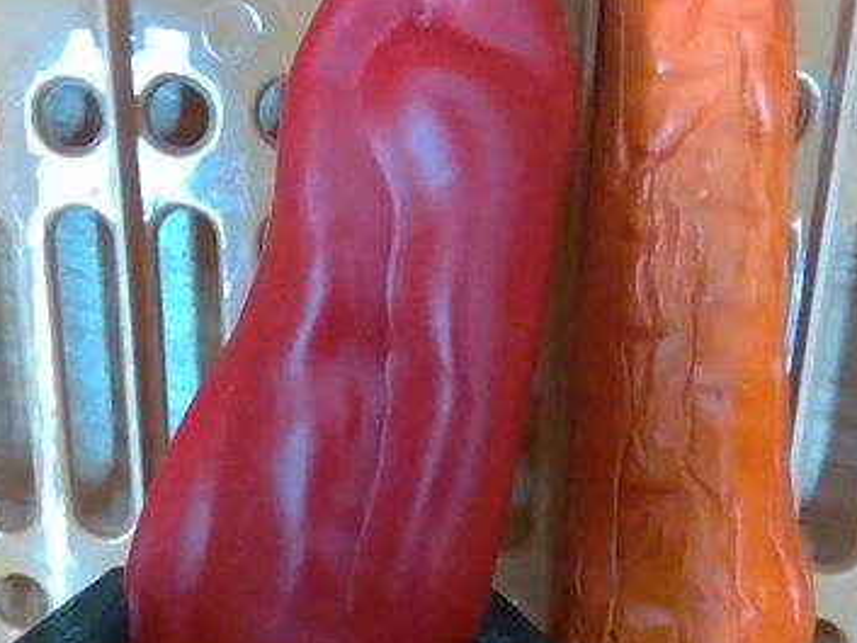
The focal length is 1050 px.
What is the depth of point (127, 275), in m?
0.152
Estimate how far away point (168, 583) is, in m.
0.116
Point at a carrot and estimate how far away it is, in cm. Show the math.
Position in the image: (685, 581)
Endpoints: (577, 325), (785, 340)
Size in the image = √((785 - 577)² + (340 - 325)²) = 209 px
Real size ≈ 2.4 cm
Distance = focal length · real size / size in the image = 1050 · 2.4 / 209 = 12.1 cm
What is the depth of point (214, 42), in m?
0.139
